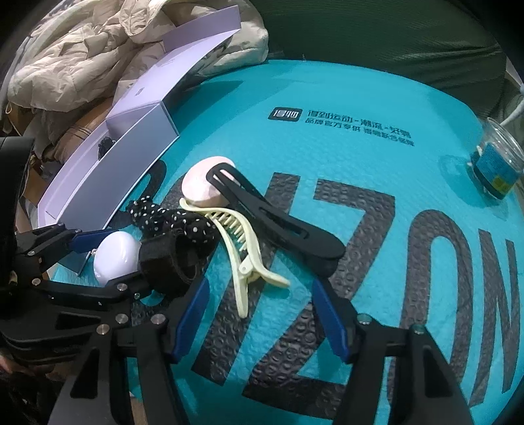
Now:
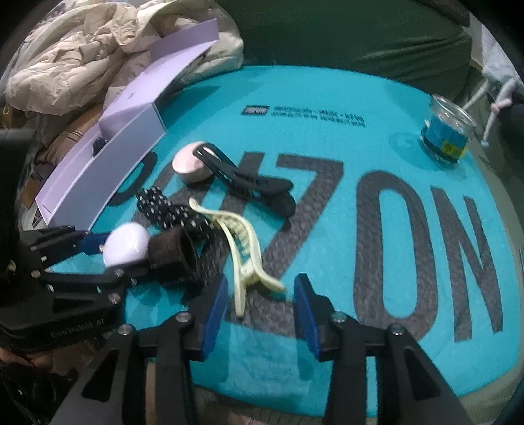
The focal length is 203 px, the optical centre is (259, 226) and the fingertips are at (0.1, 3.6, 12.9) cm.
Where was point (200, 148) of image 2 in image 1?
[217, 171]
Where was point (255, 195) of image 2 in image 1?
[288, 246]
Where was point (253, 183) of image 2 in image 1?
[286, 228]
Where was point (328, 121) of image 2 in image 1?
[373, 135]
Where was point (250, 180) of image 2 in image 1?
[282, 223]
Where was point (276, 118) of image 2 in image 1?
[312, 126]
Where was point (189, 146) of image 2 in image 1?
[203, 161]
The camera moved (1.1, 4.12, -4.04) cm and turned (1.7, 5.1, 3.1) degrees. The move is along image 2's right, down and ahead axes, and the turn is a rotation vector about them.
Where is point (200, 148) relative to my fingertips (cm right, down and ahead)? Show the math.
In image 1: (217, 171)
Lens distortion: too large to triangulate
Estimated depth ≈ 18.4 cm
Right of the camera ≈ -5.8 cm
Down from the camera ≈ -7.7 cm
Offset = (right, down, depth) - fingertips = (-5.8, -7.7, 18.4) - (0.1, 3.6, 12.9) = (-5.9, -11.3, 5.5) cm
Between the fingers? no
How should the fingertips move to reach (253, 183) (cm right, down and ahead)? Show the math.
In image 1: (286, 228)
Lens distortion: small
Without the rotation = (286, 228) rotated by (-1.7, -5.1, -3.1) degrees = (268, 233)
Shift in y = 233 - 183 = 50 px
Pixels from centre = 233 - 226 = 7 px
Depth = (focal length * move down - pixels from centre * move ahead) / shift = (203 * 4.12 - 7 * (-4.04)) / 50 = (836.36 - (-28.28)) / 50 = 864.64 / 50 = 17.3 cm
Right of the camera = (x - centre x) * depth / focal length = (253 - 259) * 17.3 / 203 = -0.5 cm
Down from the camera = (y - centre y) * depth / focal length = (183 - 226) * 17.3 / 203 = -3.7 cm
Offset = (right, down, depth) - fingertips = (-0.5, -3.7, 17.3) - (0.1, 3.6, 12.9) = (-0.6, -7.3, 4.4) cm
Between the fingers? no
